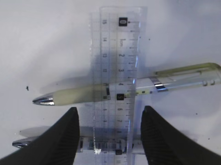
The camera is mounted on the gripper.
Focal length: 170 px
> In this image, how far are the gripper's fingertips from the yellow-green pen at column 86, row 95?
0.020 metres
